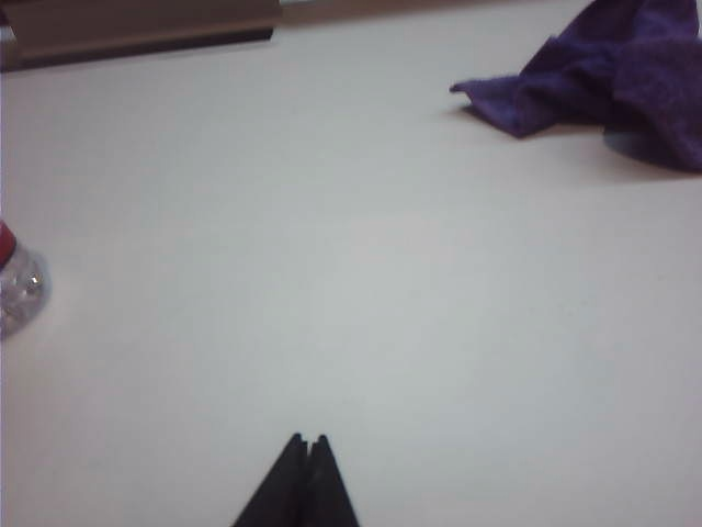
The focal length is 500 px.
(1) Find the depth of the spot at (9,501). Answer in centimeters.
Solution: 20.5 centimeters.
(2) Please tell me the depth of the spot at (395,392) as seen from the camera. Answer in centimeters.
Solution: 22.0 centimeters.
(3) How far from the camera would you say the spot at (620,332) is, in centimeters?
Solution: 22.9 centimeters.
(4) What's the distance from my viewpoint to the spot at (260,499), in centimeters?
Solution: 8.1 centimeters.
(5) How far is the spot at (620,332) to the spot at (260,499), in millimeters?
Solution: 201 millimeters.
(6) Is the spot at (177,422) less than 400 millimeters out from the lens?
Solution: Yes.
